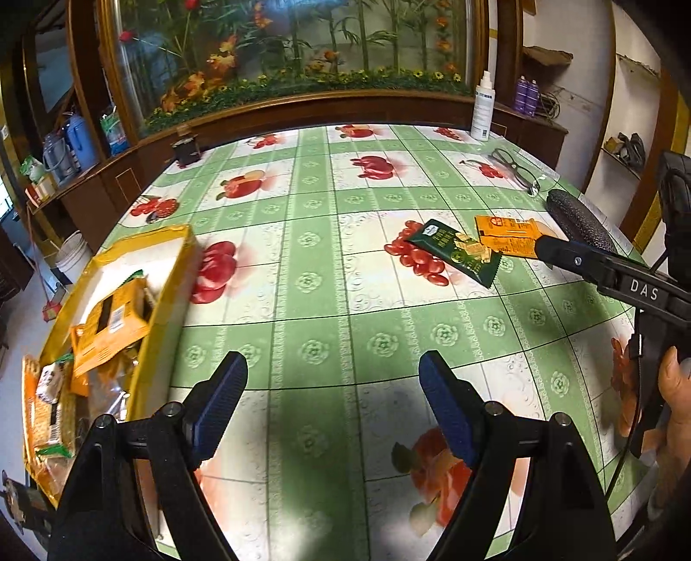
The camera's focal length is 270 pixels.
### Estimate, in the real 3D scene, the distance from pixel (397,228) to pixel (142,288).
26.6 centimetres

### Identify whichever of pixel (446,123) and the green packet at pixel (456,253) lies farther from the camera.
pixel (446,123)

### farther from camera: pixel (223,468) or pixel (397,228)?
pixel (397,228)

### What's the camera's distance to pixel (275,436)?
15.1 centimetres

### From the green packet at pixel (456,253), how far is pixel (223,468)?
26.4 centimetres

### Give an estimate of the distance between pixel (521,155) and pixel (275,436).
61.9 centimetres

### Determine whether pixel (521,155) is positioned at a distance of less than 30 centimetres from the camera.
no

### Where along the depth axis is pixel (226,249), counting from the camera?
27.7 centimetres

